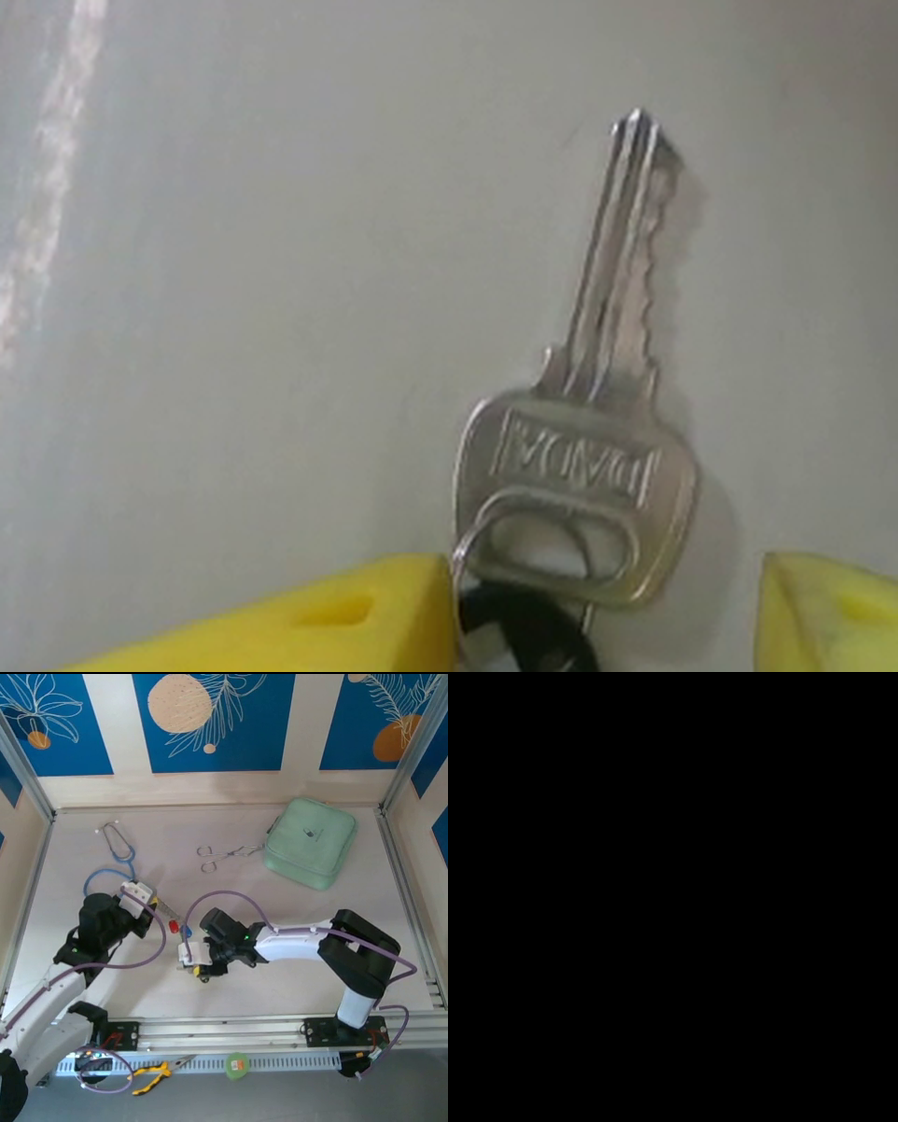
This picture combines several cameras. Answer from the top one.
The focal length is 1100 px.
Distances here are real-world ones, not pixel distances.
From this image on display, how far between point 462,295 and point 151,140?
38mm

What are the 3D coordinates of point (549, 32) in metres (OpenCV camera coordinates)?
(0.012, -0.035, 0.124)

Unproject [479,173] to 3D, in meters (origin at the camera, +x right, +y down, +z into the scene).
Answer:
(0.004, -0.018, 0.122)

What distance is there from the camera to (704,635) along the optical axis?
117 millimetres

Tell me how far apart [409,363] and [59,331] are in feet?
0.120

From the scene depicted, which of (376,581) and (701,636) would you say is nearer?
(376,581)

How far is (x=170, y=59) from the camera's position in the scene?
12.3cm

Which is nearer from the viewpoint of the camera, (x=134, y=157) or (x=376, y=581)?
(x=376, y=581)

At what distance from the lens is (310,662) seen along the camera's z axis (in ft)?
0.249

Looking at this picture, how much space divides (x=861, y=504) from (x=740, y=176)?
0.128ft

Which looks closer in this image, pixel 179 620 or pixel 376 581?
pixel 376 581

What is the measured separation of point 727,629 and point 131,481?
0.064 m

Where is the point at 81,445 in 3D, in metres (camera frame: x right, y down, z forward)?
(-0.037, 0.011, 0.119)

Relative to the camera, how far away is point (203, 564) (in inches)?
4.66

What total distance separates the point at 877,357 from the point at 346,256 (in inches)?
2.38

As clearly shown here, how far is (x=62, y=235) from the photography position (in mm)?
122

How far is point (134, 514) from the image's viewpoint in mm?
119

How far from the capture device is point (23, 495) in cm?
11.9

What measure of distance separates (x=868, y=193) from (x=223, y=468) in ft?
0.255

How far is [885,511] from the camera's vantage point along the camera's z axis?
0.388 feet

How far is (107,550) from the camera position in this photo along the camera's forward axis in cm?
11.8
